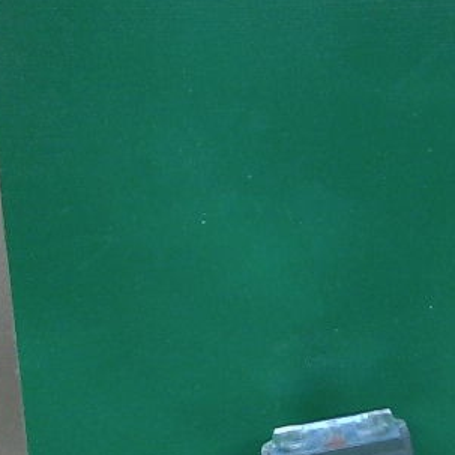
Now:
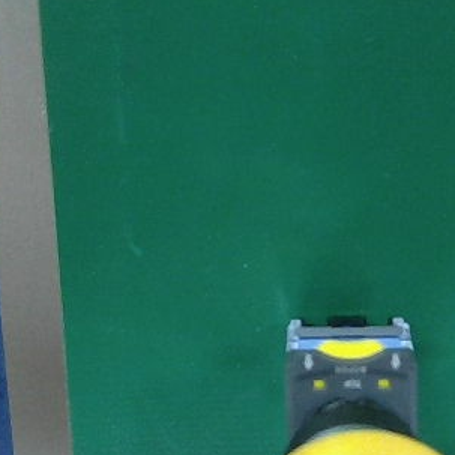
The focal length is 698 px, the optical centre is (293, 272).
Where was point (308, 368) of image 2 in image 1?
moved
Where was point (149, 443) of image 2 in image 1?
[98, 394]
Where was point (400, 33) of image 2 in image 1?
out of view
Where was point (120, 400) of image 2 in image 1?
[67, 349]
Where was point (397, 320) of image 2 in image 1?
moved
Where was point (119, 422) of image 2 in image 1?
[66, 373]
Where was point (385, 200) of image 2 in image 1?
[311, 136]
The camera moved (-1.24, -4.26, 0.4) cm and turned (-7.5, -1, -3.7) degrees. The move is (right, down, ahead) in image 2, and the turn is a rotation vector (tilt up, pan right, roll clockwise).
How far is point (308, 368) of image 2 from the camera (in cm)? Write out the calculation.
In image 1: it moved, so can't triangulate
Depth by eye: about 16.9 cm
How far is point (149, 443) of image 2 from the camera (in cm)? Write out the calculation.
In image 1: (98, 394)
Lens distortion: small
Corrected for the turn = (98, 394) rotated by (7.5, 1, 3.7) degrees = (109, 289)
Parallax in y = 289 - 443 = -154 px
Pixels from centre = 289 - 272 = 17 px
Depth = (focal length * move down - pixels from centre * move ahead) / parallax = (698 * (-4.26) - 17 * 0.4) / (-154) = (-2973.48 - 6.8) / (-154) = -2980.28 / (-154) = 19.4 cm
